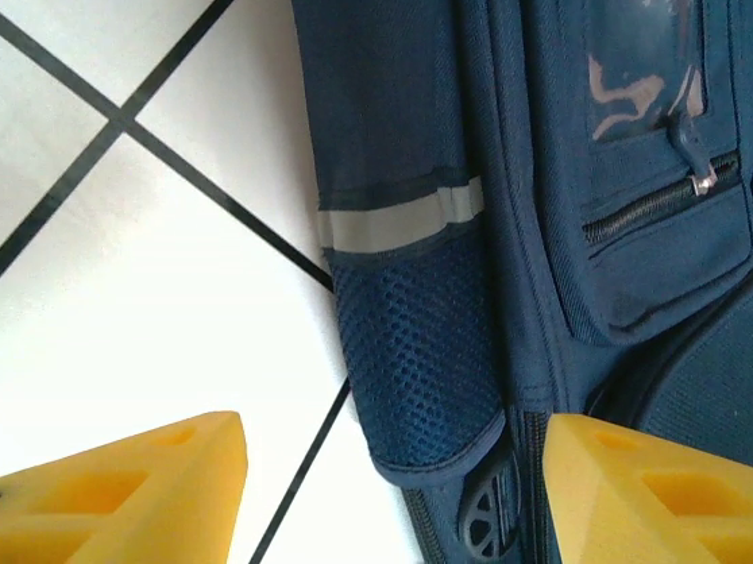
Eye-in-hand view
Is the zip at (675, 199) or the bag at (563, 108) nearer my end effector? bag
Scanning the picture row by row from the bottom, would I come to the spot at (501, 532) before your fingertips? yes
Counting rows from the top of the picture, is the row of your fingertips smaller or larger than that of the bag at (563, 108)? larger
